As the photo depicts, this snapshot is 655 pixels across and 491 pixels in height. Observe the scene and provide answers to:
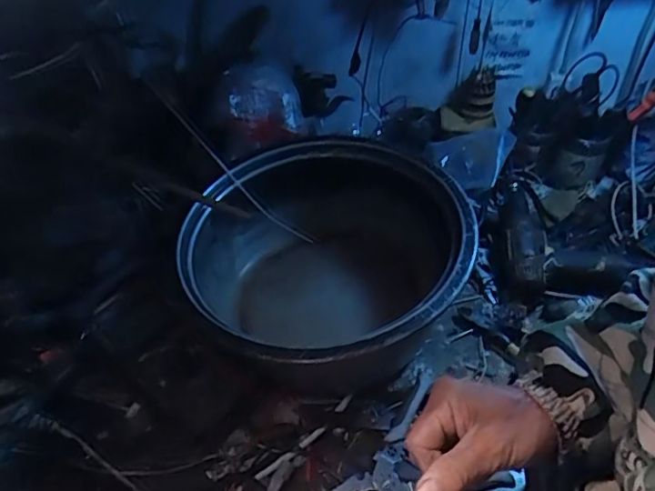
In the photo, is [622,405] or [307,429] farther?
[307,429]

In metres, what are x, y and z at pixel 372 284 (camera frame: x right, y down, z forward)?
(0.063, 0.054, 0.782)

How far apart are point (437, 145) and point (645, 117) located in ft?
1.143

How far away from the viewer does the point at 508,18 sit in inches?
35.53

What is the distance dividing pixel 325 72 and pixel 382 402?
54.9 centimetres

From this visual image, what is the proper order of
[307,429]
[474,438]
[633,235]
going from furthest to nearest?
[633,235] > [307,429] > [474,438]

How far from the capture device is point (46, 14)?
25.55 inches

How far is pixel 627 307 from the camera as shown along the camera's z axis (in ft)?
1.392

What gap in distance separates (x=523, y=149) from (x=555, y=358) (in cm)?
63.0

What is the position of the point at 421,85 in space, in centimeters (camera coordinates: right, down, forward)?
(16.6, -28.1, 97.8)

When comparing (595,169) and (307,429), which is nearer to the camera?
(307,429)

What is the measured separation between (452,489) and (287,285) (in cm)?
45.3

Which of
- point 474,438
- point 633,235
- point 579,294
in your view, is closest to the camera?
point 474,438

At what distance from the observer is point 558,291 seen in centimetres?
76.0

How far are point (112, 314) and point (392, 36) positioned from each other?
0.586 metres

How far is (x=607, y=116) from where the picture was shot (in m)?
0.909

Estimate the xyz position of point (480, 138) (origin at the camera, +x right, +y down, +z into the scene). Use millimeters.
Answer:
(237, -165, 860)

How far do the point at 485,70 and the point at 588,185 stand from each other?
263 millimetres

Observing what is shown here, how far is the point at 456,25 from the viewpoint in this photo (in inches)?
34.82

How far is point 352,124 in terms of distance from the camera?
975 mm

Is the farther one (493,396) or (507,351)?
(507,351)

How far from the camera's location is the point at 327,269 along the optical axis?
2.564ft

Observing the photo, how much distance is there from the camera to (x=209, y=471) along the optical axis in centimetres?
62.4
